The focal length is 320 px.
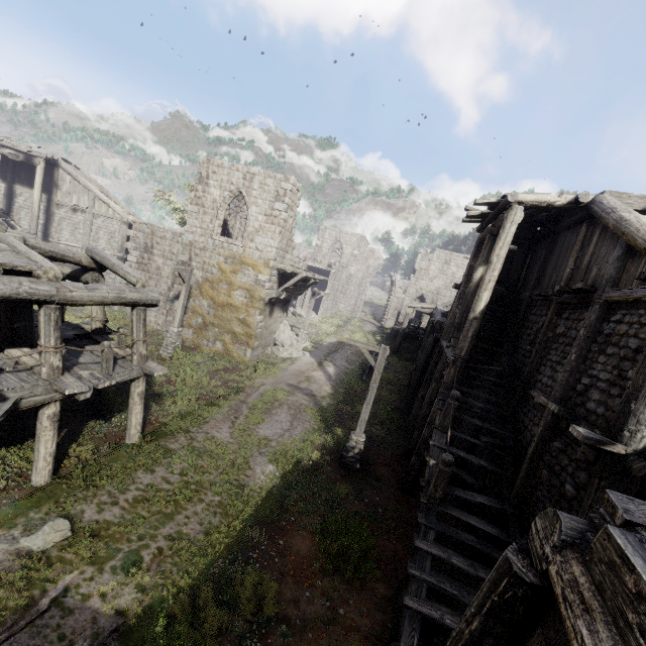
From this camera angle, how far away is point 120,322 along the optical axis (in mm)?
21953

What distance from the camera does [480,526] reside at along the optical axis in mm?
7723

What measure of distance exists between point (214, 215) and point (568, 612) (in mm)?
20881

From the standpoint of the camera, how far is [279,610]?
254 inches

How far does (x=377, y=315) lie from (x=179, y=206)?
97.4ft

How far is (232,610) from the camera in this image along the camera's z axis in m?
6.43

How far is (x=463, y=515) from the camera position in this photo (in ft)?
26.0

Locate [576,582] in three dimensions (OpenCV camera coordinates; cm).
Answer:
(194, 199, 247)

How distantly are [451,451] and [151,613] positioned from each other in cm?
763

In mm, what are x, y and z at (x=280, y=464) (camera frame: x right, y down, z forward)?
(-1471, 4864, 11078)

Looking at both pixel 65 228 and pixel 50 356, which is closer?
pixel 50 356

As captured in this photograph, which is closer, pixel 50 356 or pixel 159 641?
pixel 159 641

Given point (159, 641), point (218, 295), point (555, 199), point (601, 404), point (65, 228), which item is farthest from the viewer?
point (65, 228)

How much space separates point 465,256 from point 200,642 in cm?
4069

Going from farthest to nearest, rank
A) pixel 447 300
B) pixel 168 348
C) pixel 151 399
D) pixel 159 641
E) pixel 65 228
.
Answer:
pixel 447 300 > pixel 65 228 > pixel 168 348 > pixel 151 399 > pixel 159 641

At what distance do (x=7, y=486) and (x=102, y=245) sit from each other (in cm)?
2311

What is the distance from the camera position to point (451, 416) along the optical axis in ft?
29.9

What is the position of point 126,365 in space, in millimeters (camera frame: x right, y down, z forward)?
(-5997, 1310, 9867)

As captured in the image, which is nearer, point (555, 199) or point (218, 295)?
point (555, 199)

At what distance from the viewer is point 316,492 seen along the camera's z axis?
1048 centimetres

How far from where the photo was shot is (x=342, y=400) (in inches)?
715

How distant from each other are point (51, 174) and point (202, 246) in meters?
14.8

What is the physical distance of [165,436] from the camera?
36.4 ft
